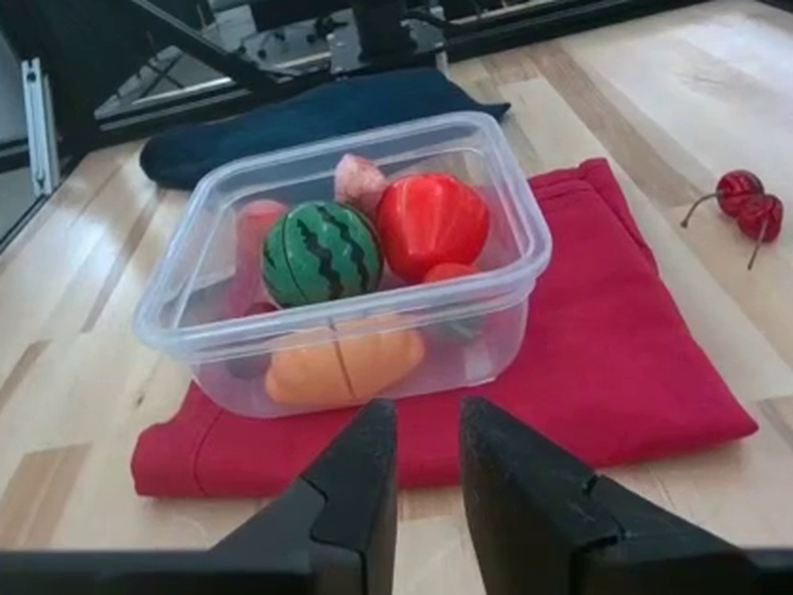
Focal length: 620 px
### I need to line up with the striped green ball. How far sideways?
Just about 3.3 cm to the left.

